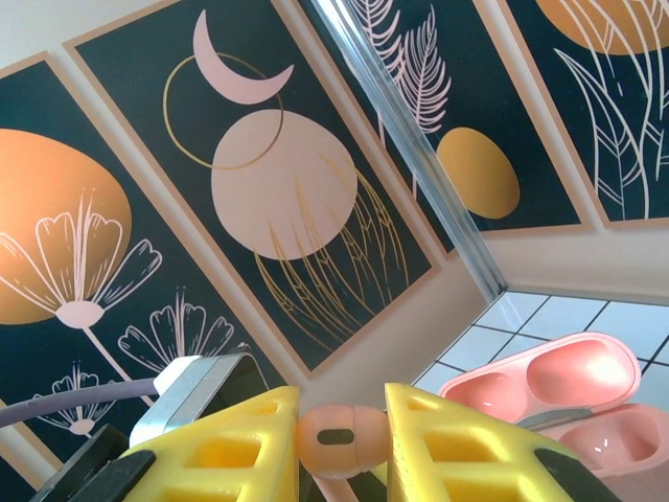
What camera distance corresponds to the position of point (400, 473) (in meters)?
0.066

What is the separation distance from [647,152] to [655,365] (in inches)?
9.70

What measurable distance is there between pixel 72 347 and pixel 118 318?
0.070m

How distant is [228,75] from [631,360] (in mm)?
685

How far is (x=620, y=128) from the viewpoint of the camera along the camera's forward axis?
0.483m

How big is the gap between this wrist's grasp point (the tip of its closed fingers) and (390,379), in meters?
0.706

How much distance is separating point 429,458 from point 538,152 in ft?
2.052

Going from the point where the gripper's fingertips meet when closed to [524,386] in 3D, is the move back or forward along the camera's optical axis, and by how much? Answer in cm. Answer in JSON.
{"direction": "forward", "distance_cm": 3.4}

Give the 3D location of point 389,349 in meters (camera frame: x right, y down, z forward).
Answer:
(0.102, 0.175, 0.766)

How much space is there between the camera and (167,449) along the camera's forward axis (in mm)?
65

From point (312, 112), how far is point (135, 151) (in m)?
0.294

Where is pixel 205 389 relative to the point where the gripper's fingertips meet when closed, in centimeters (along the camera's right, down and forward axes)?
(-4.2, 0.7, 3.5)

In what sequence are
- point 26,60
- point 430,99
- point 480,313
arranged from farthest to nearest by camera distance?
1. point 480,313
2. point 430,99
3. point 26,60

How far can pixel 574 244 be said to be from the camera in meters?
0.640

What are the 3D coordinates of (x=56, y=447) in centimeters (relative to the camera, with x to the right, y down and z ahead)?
(-38.0, 26.3, 56.0)

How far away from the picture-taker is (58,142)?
0.572 metres

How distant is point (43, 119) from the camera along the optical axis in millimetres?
565

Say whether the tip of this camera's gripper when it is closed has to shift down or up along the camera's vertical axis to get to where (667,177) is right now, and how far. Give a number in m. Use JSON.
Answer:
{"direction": "up", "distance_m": 0.125}

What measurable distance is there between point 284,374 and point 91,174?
428 millimetres

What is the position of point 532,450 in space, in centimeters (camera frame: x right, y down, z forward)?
(3.0, 3.0, 6.3)

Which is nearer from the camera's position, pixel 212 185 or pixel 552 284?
pixel 212 185

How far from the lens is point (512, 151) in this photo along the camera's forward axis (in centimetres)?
62.7

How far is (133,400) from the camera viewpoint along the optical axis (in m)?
0.598

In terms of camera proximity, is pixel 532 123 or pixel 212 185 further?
pixel 212 185

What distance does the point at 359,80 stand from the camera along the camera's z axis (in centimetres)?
74.9

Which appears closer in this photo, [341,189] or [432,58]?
[432,58]

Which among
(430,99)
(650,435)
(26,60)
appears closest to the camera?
(650,435)
